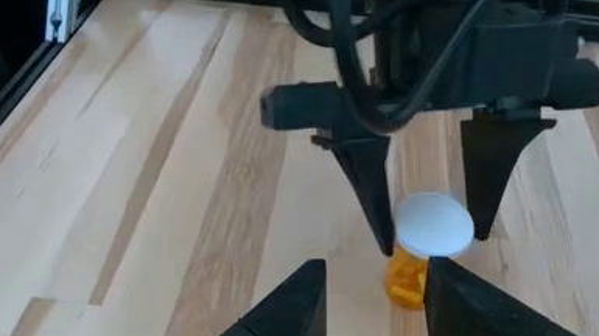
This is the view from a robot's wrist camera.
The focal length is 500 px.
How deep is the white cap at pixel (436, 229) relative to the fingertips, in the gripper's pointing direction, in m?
0.159
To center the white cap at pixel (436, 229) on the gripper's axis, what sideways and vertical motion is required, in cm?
right 4.8 / down 6.1
